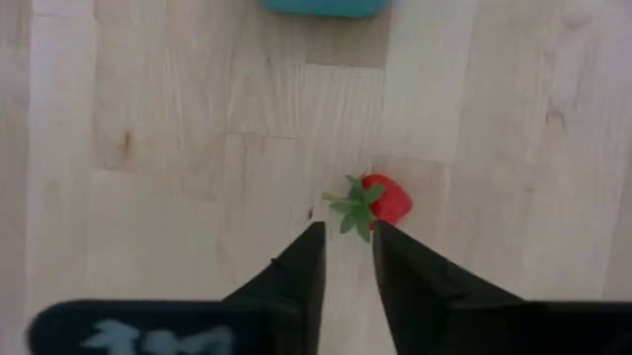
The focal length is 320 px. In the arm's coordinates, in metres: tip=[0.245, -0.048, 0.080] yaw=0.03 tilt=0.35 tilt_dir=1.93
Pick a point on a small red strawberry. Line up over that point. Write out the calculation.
Small red strawberry: at (376, 201)
Going straight down, the gripper lands at: (351, 207)
Offset right in the picture ≈ 0.013 m
Offset up in the picture ≈ 0.004 m
Picture right, in the arm's axes = (cos(yaw), sin(yaw)) = (cos(0.03), sin(0.03)) = (1.000, 0.030)
Picture up, in the arm's axes = (-sin(yaw), cos(yaw)) = (-0.030, 1.000)
Move = offset right × picture right + offset up × picture up = 0.013 × (1.000, 0.030) + 0.004 × (-0.030, 1.000) = (0.013, 0.004) m
New position = tip + move = (0.245, -0.048) + (0.013, 0.004) = (0.258, -0.044) m
Length of the move = √(0.013² + 0.004²) = 0.014 m
Lined up already (within 0.02 m)? 0.014 < 0.02, so yes
